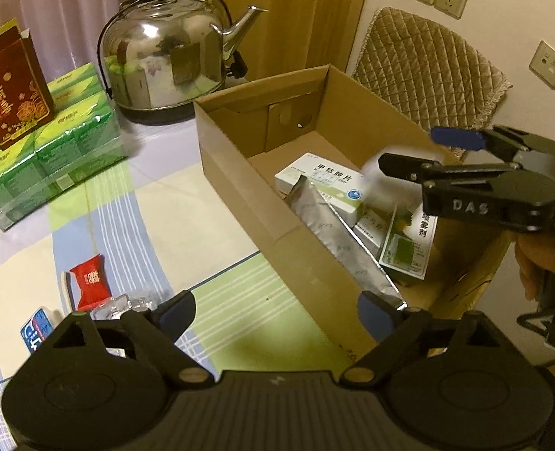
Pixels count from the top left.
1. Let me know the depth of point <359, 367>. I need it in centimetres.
6.3 centimeters.
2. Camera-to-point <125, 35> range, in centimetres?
32.7 centimeters.
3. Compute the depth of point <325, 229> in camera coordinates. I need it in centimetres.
30.1 centimeters.
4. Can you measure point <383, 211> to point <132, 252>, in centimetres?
32.1 centimeters.
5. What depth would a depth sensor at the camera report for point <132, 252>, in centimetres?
31.8 centimeters.
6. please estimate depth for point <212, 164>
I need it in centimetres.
33.1 centimeters.
